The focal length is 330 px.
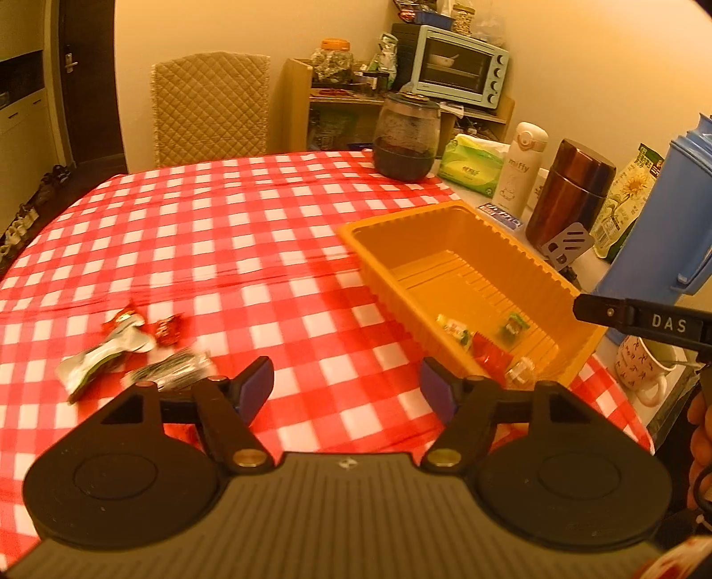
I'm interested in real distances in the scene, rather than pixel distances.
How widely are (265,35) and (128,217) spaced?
3.468 ft

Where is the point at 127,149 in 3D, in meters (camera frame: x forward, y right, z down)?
(1.131, -0.957, -0.572)

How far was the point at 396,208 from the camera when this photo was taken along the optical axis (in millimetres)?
534

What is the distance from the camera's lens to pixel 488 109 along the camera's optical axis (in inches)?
48.90

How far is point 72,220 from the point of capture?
412 mm

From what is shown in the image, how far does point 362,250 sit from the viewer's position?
1.079 ft

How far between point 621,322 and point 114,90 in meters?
3.207

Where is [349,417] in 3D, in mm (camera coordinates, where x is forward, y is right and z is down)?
(263, 2, 114)

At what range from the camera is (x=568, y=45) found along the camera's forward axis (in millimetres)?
770

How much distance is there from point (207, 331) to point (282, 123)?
124.4 cm

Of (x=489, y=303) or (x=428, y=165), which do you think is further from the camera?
(x=428, y=165)

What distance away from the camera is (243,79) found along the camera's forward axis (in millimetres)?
966

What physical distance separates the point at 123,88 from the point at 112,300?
1213mm

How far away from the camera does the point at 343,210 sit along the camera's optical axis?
50.6 cm

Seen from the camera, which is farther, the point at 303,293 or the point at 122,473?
the point at 303,293

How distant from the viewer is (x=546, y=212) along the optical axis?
47.8 cm

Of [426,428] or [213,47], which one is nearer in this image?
[426,428]
